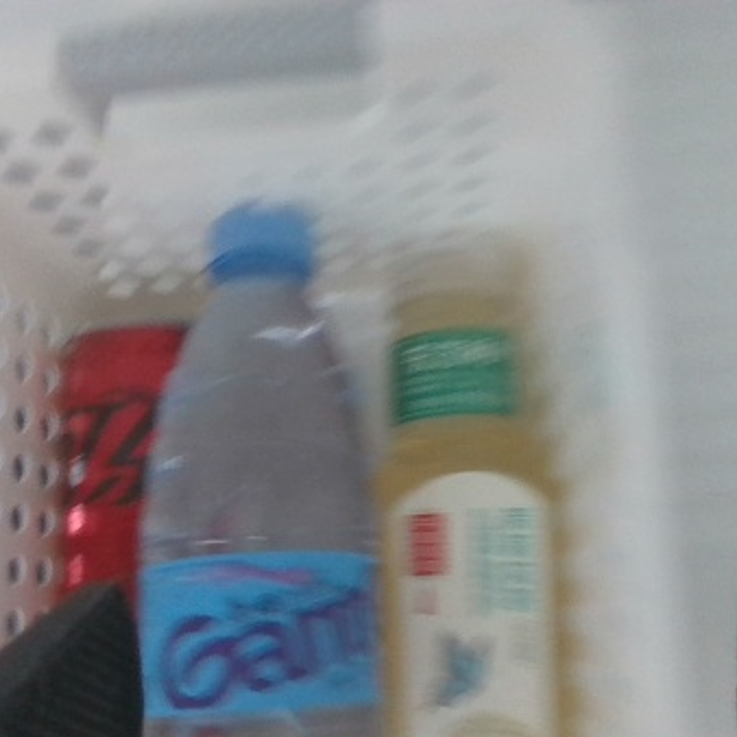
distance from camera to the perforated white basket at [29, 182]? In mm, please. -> 270 mm
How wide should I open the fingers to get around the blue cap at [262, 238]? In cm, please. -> 2.8 cm
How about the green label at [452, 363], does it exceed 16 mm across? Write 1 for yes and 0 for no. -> 1
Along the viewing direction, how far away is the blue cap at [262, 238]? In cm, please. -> 27.2 cm
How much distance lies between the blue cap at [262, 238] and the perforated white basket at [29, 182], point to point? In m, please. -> 0.065 m
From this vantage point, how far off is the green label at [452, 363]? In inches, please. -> 11.1 in
